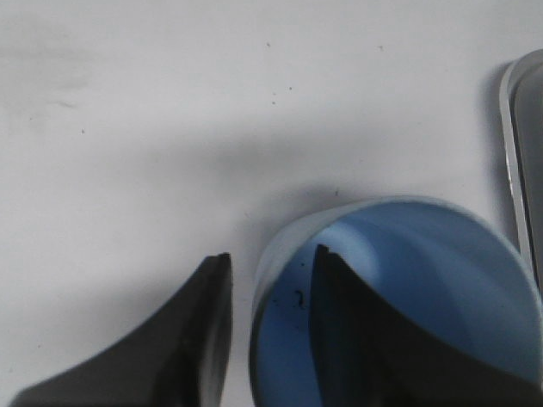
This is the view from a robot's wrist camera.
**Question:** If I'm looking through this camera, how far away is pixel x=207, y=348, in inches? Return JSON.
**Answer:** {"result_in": 3.5}

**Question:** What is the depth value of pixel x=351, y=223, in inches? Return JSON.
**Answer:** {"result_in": 7.0}

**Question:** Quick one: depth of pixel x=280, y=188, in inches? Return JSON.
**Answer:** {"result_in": 7.2}

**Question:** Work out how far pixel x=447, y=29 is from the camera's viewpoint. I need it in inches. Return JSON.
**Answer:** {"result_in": 7.5}

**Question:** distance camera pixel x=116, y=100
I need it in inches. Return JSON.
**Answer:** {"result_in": 6.8}

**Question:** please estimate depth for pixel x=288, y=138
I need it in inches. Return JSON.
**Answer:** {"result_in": 7.2}

